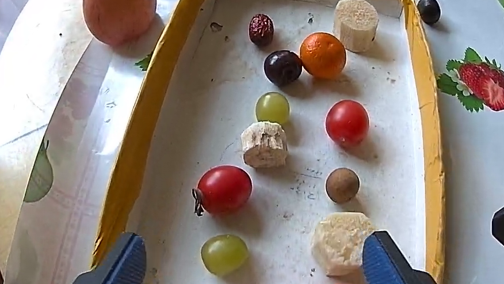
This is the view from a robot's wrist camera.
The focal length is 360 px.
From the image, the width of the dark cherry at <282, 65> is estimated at 2.8 centimetres.
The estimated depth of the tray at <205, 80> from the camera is 27.4 centimetres.
